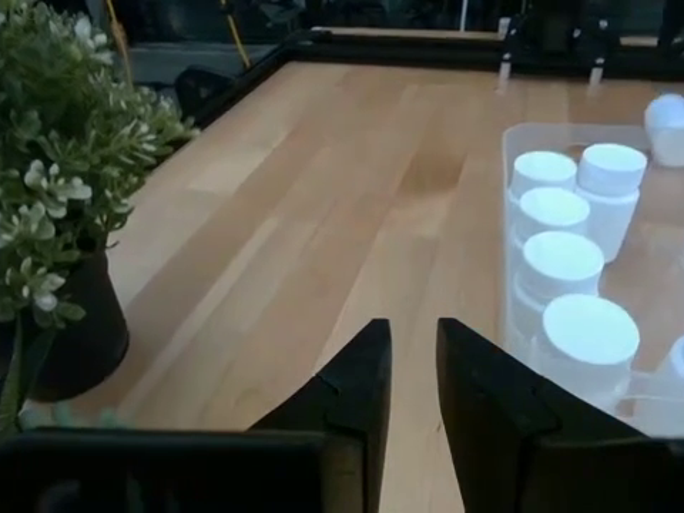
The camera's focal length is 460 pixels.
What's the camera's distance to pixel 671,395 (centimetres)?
About 18.1 cm
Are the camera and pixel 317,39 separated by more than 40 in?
No
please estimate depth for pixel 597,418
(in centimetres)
About 5.9 cm
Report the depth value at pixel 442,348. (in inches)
About 3.6 in
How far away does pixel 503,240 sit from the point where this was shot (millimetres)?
About 337 mm
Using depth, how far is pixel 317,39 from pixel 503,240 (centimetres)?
About 50.7 cm
